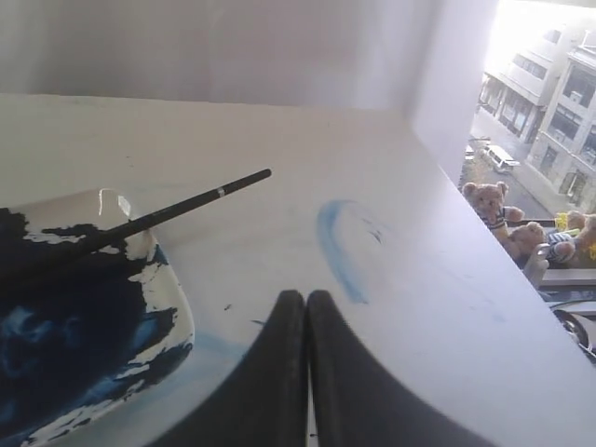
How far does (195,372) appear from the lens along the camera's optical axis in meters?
0.297

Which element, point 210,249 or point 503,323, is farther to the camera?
point 210,249

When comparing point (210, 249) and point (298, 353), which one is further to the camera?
point (210, 249)

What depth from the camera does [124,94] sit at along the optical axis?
0.764 m

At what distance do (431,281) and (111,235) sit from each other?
0.270 metres

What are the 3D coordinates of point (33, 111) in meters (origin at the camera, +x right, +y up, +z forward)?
(-0.365, 0.127, 0.639)

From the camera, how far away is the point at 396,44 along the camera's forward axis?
75.3cm

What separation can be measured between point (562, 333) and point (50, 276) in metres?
0.395

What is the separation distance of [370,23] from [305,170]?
0.325 m

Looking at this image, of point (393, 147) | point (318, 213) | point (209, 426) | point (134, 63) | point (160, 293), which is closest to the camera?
point (209, 426)

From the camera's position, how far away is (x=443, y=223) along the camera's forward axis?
1.554 feet

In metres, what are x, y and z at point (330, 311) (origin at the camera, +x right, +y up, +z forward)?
(0.007, -0.024, 0.103)

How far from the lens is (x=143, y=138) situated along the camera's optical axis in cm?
59.2

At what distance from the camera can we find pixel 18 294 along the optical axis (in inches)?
13.34

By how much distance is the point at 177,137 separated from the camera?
602 millimetres

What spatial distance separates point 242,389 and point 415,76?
0.779 metres

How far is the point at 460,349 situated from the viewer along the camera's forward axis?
33.2 centimetres
